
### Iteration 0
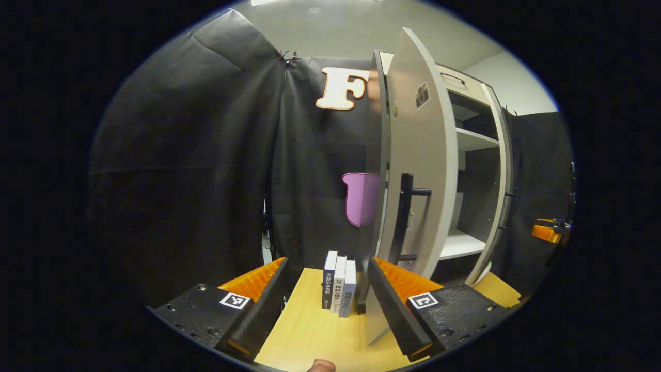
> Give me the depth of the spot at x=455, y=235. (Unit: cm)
54.8 centimetres.
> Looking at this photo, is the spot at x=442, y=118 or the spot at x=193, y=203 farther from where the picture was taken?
The spot at x=193, y=203.
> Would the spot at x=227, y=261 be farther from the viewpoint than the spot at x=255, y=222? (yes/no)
No.

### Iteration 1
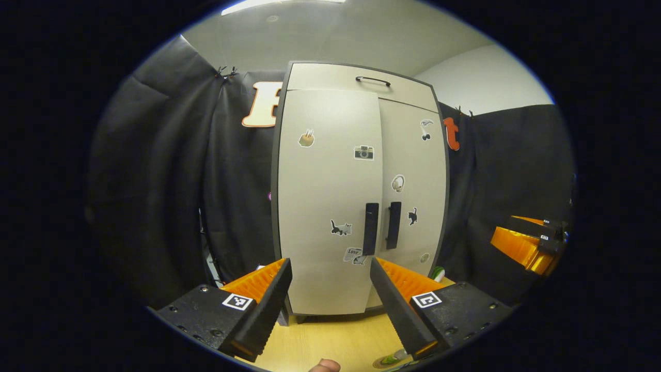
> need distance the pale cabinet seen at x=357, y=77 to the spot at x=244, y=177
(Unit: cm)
63.9 centimetres.
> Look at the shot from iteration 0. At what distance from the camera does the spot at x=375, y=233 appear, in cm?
37.5 centimetres.
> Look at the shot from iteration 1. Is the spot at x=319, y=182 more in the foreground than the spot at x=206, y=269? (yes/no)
Yes.
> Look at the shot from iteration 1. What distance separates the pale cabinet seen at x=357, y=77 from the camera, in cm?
37.5 centimetres.
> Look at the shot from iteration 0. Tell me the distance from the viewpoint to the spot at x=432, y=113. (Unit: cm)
14.2 centimetres.
